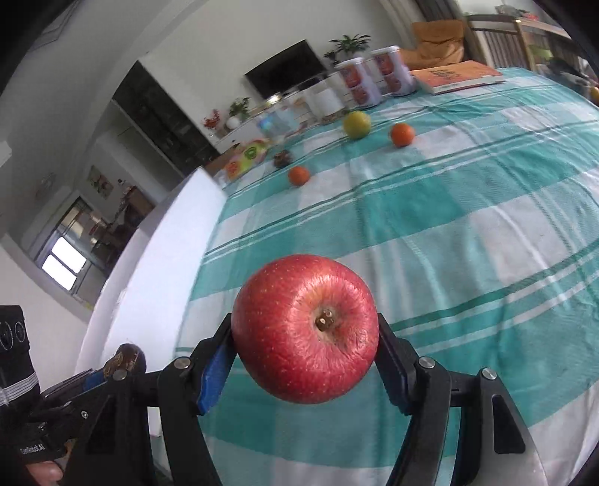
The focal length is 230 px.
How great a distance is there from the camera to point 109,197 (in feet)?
11.010

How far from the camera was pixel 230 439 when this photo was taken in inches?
5.85

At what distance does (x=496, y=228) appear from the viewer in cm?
13.8

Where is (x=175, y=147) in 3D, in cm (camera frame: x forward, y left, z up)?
(277.1, 191.1, 163.6)

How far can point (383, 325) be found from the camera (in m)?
0.098

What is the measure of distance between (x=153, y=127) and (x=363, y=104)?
3.475 meters

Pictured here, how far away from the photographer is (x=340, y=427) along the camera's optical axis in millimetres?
120

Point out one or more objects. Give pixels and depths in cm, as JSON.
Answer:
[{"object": "red apple", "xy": [305, 329], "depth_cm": 8.4}]

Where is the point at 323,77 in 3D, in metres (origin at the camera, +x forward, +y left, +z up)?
(0.398, -0.045, 0.403)

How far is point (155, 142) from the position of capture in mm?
2660

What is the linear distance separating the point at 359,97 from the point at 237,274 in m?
0.444

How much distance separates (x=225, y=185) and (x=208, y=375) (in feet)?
1.837

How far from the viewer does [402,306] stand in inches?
6.00

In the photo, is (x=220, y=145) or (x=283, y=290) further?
(x=220, y=145)

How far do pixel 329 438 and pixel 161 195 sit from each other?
15.706 feet

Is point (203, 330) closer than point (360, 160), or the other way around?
point (203, 330)

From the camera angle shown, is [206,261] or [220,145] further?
[220,145]

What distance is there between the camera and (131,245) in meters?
0.511
